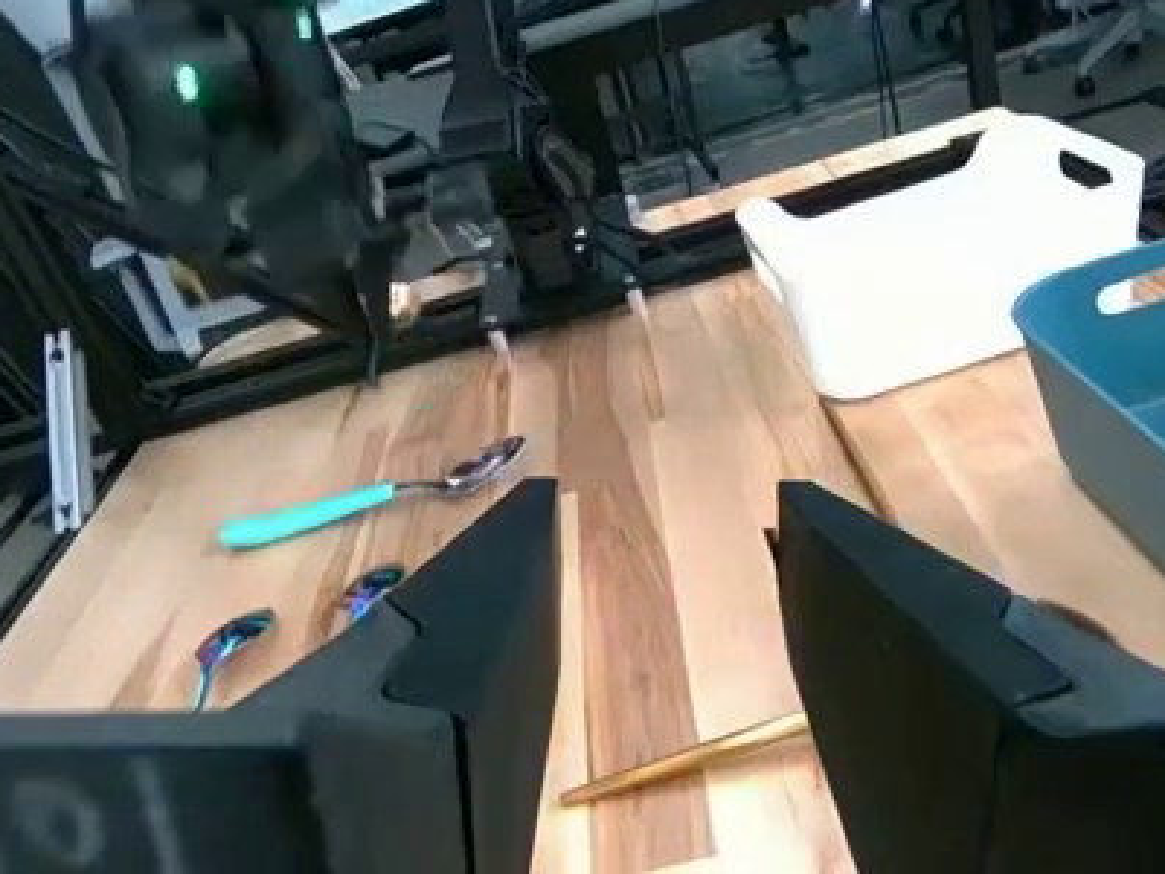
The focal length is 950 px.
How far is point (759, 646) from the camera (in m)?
0.387
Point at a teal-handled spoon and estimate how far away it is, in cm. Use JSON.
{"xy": [254, 529], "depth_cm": 57.1}
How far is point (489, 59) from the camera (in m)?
0.643
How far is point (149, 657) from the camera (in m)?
0.501
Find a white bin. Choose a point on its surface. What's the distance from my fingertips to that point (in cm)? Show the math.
Where the fingertips would meet: pixel (682, 509), depth ≈ 10.9 cm
White bin: pixel (899, 274), depth ≈ 47.7 cm
Ahead = object depth − fingertip depth = 47.7 − 10.9 = 36.8 cm
Right of the fingertips ≈ 14.6 cm
Down from the fingertips ≈ -5.7 cm
Distance = √(ahead² + right² + down²) = √(36.8² + 14.6² + (-5.7)²) = 40.0 cm
